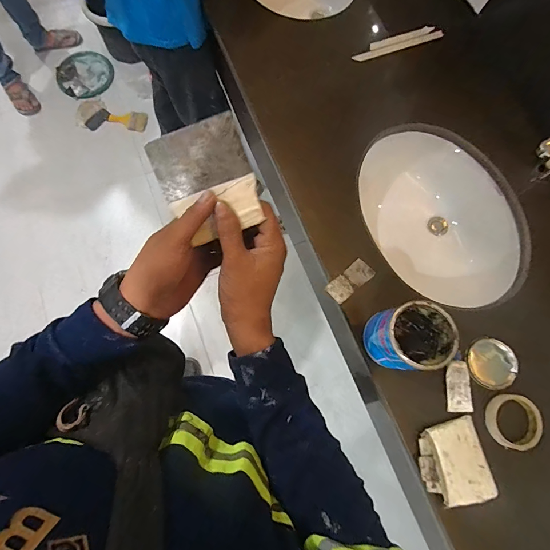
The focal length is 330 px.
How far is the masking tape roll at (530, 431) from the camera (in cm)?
59.6
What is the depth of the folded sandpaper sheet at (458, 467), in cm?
57.3
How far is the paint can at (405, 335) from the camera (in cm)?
57.7
